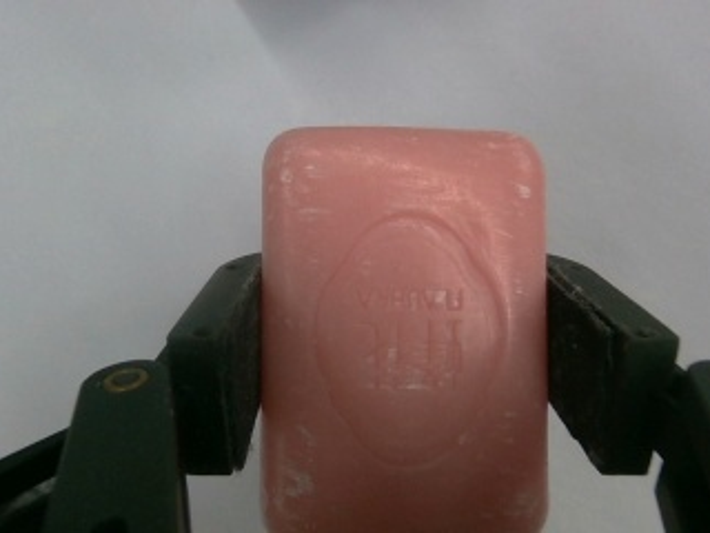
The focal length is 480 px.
- Of the two, the spot at pixel 207,327 and the spot at pixel 668,258, which is closest to the camera? Answer in a sentence.
- The spot at pixel 207,327 is closer.
- When you look at this picture and think about how far things are from the camera, which would you say is nearer, the spot at pixel 74,365 or the spot at pixel 313,451? Answer in a sentence.
- The spot at pixel 313,451 is in front.
- How far into the scene is the spot at pixel 180,263, counting from the camera? Report lengths in inches. Answer in a sentence.
- It's 6.1 inches away.
- What distance is the spot at pixel 63,398 from the camera at? Report lengths in inches. Tell me briefly.
- About 5.9 inches.
- Could you work out the distance between the spot at pixel 668,258 and the spot at pixel 63,398? Report lengths in inches. Tell me briefly.
- Estimated: 7.7 inches.
